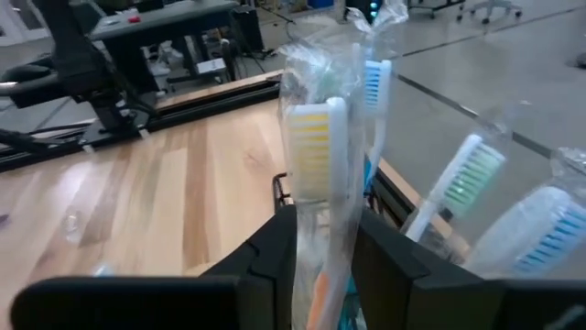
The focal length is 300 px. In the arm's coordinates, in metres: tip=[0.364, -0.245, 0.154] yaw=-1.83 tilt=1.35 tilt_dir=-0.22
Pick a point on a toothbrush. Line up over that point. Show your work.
Toothbrush: at (472, 168)
Going straight down, the gripper lands at: (322, 216)
Gap right in the image: about 0.060 m
Gap up in the image: about 0.013 m
Image right, in the arm's axes = (cos(yaw), sin(yaw)) = (cos(-1.83), sin(-1.83)) = (-0.256, -0.967)
Image up, in the arm's axes = (-sin(yaw), cos(yaw)) = (0.967, -0.256)
Move = gap right * image right + gap up * image up = 0.060 * (-0.256, -0.967) + 0.013 * (0.967, -0.256) = (-0.003, -0.061) m
Target = tip + move = (0.364, -0.245) + (-0.003, -0.061) = (0.361, -0.306) m
Distance to move = sqrt((-0.003)^2 + (-0.061)^2) = 0.061 m
Lined up before the move (within 0.02 m)? 0.061 >= 0.02, so no
